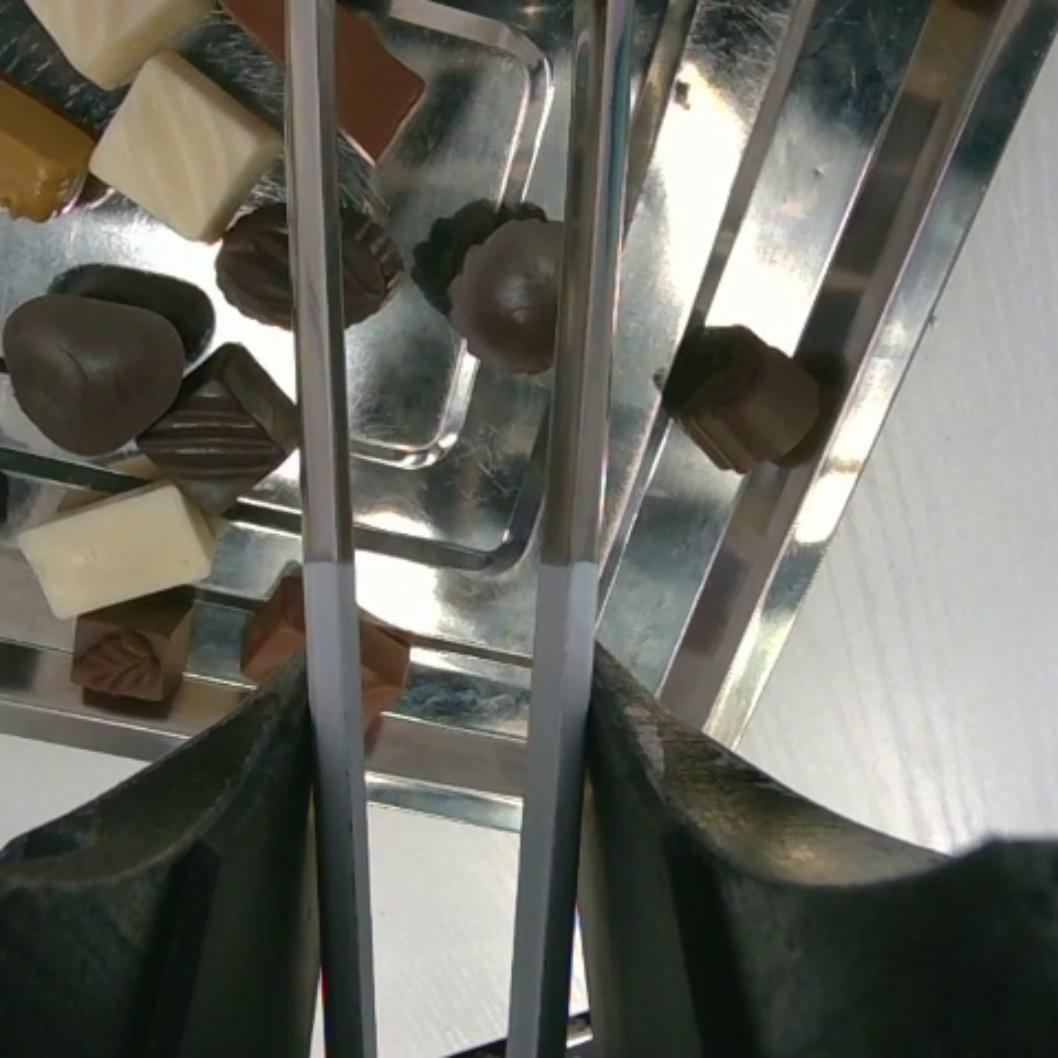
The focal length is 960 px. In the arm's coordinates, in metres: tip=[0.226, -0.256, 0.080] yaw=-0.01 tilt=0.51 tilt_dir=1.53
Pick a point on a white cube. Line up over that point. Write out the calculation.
White cube: pixel (186, 148)
Spot straight below the gripper: (449, 501)
Error right in the picture ≈ -0.046 m
Error up in the picture ≈ 0.074 m
Picture right, in the arm's axes = (cos(yaw), sin(yaw)) = (cos(-0.01), sin(-0.01)) = (1.000, -0.010)
Picture up, in the arm's axes = (-sin(yaw), cos(yaw)) = (0.010, 1.000)
Move = error right * picture right + error up * picture up = -0.046 * (1.000, -0.010) + 0.074 * (0.010, 1.000) = (-0.045, 0.074) m
Goal = tip + move = (0.226, -0.256) + (-0.045, 0.074) = (0.181, -0.182) m
Length of the move = sqrt((-0.045)^2 + 0.074^2) = 0.087 m
Lined up before moving (within 0.02 m)? 0.087 >= 0.02, so no
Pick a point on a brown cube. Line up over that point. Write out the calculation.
Brown cube: pixel (276, 627)
Spot straight below the gripper: (449, 501)
Error right in the picture ≈ -0.038 m
Error up in the picture ≈ -0.024 m
Picture right, in the arm's axes = (cos(yaw), sin(yaw)) = (cos(-0.01), sin(-0.01)) = (1.000, -0.010)
Picture up, in the arm's axes = (-sin(yaw), cos(yaw)) = (0.010, 1.000)
Move = error right * picture right + error up * picture up = -0.038 * (1.000, -0.010) + (-0.024) * (0.010, 1.000) = (-0.038, -0.024) m
Goal = tip + move = (0.226, -0.256) + (-0.038, -0.024) = (0.188, -0.280) m
Length of the move = sqrt((-0.038)^2 + (-0.024)^2) = 0.045 m
Lined up before moving (within 0.02 m)? 0.045 >= 0.02, so no
